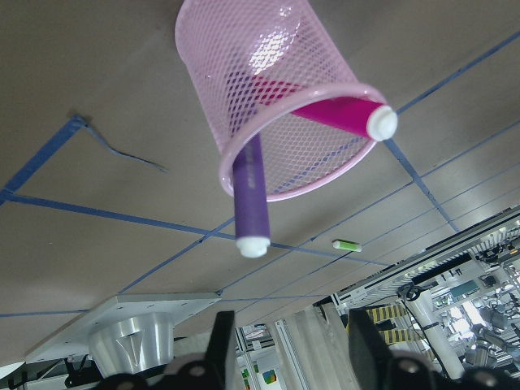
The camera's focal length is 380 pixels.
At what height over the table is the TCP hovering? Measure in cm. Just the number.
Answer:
17.2
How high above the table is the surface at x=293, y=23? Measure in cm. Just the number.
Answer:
4.8
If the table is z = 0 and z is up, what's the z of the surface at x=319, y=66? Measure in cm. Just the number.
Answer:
7.6
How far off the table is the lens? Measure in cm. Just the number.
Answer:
18.6
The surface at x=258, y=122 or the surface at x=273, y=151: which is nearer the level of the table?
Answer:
surface at x=273, y=151
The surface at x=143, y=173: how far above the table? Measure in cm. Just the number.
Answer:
0.0
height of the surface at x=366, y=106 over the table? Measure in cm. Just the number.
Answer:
10.4
